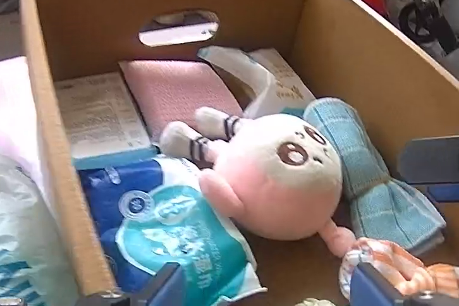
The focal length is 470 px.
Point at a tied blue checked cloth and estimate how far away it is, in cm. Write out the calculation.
Position in the image: (368, 167)
Opposite edges: (304, 111), (424, 254)
Apparent span = √((424 - 304)² + (254 - 111)²) = 187 px
Real span ≈ 14.9 cm
Depth = focal length × real span / apparent span = 470 × 14.9 / 187 = 37.4 cm
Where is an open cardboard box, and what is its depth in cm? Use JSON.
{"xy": [389, 35], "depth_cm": 38.9}
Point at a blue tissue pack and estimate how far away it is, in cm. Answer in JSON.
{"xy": [169, 231], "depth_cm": 27.8}
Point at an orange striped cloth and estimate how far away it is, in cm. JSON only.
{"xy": [447, 277], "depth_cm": 28.7}
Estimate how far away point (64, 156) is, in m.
0.210
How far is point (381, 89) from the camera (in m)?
0.409
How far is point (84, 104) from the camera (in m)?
0.377
